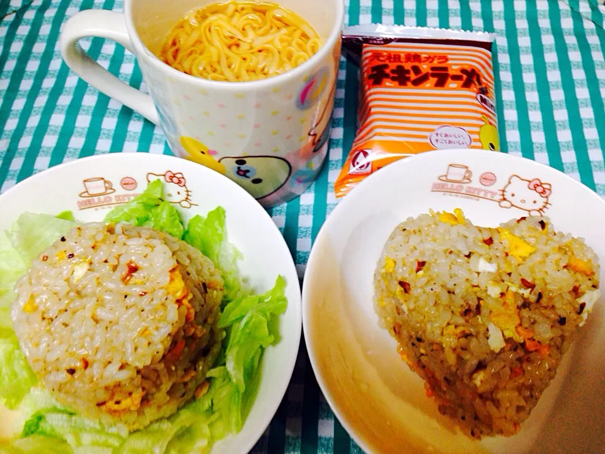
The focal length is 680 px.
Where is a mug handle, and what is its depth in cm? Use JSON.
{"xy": [95, 70], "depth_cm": 36.1}
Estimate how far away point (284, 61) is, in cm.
34.9
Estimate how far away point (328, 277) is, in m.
0.340
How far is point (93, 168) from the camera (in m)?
0.356
